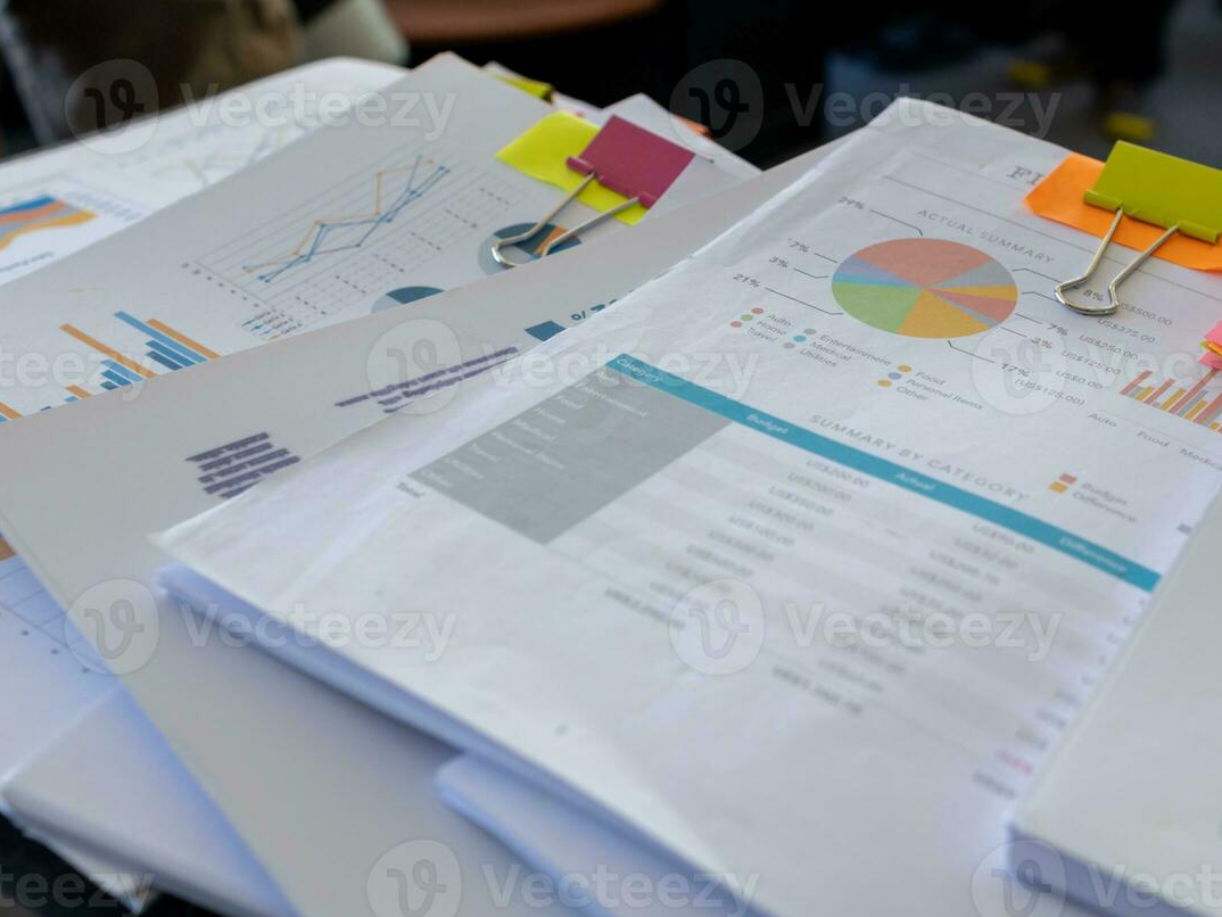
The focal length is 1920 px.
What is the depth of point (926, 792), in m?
0.370
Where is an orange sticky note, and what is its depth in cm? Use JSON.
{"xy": [1137, 236], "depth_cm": 51.0}
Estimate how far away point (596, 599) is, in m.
0.395
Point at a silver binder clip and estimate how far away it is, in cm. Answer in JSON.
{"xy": [552, 226], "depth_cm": 54.1}
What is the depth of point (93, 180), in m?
0.588
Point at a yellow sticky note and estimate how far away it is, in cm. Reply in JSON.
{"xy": [556, 157], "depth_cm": 56.2}
